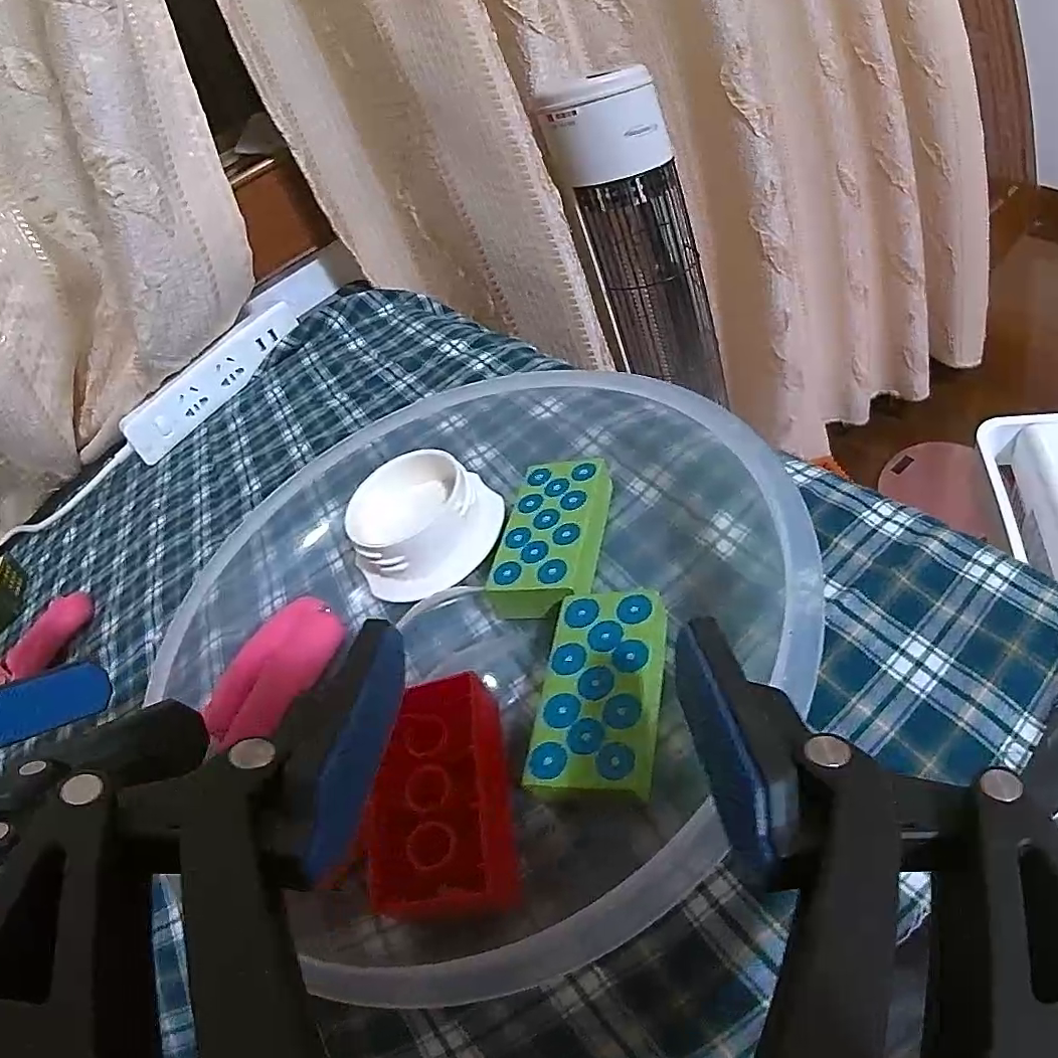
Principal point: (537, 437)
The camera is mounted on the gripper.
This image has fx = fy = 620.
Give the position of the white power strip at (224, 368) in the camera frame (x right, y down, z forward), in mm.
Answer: (-275, -88, 478)
